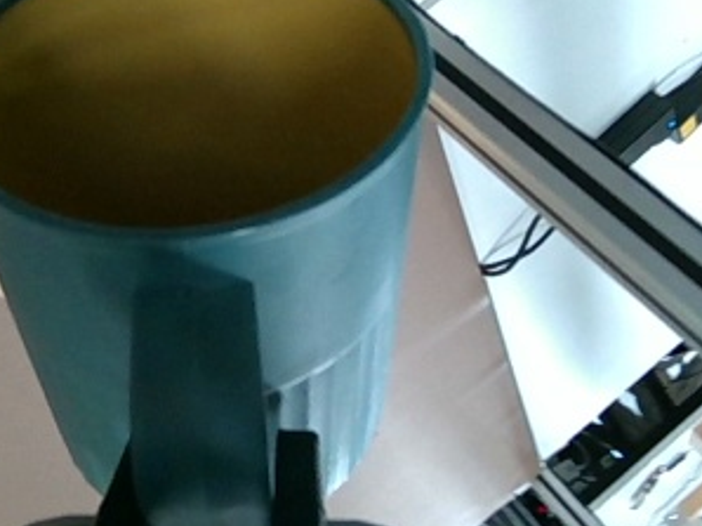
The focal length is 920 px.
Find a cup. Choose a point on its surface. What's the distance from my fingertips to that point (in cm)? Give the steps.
Where the fingertips would meet: at (220, 516), depth: about 16.4 cm
Cup: at (189, 137), depth: about 19.2 cm
Forward = object depth - fingertip depth = 19.2 - 16.4 = 2.8 cm
Right of the fingertips: about -0.8 cm
Down from the fingertips: about -6.9 cm
Total distance = sqrt(forward^2 + right^2 + down^2) = sqrt(2.8^2 + (-0.8)^2 + (-6.9)^2) = 7.5 cm
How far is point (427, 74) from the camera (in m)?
0.144
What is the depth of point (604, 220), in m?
0.488
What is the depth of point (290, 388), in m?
0.149
